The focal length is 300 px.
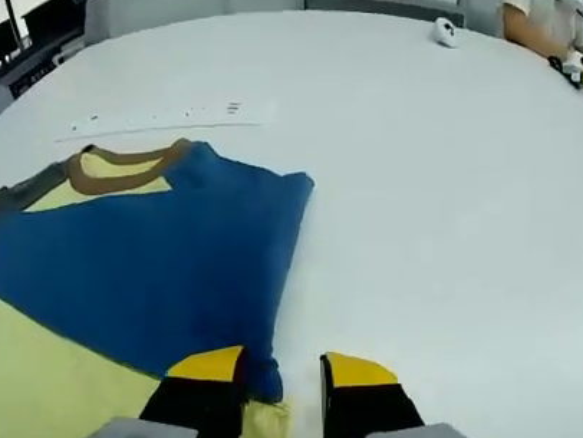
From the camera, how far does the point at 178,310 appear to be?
0.15 m

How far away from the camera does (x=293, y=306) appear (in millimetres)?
160

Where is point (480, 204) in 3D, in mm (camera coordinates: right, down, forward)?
(146, -11, 201)

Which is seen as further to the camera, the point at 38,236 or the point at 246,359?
the point at 38,236

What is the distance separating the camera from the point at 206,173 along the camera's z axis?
224 mm

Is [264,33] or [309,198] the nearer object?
[309,198]

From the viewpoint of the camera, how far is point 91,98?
382mm

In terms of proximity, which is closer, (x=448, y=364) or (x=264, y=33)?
(x=448, y=364)

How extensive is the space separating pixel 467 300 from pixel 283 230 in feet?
0.39

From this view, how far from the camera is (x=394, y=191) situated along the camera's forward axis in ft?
0.70

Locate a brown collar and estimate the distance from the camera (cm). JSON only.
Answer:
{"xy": [128, 160], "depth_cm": 24.9}

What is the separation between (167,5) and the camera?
29.07 inches

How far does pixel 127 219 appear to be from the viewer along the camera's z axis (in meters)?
0.20

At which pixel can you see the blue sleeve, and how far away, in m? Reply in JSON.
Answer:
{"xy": [152, 264], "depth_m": 0.170}

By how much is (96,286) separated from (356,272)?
0.16 metres

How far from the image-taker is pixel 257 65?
0.39 m

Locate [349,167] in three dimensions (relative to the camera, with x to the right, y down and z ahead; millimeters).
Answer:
(46, -40, 232)

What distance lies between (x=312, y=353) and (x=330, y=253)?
0.06 meters

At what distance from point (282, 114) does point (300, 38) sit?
0.29m
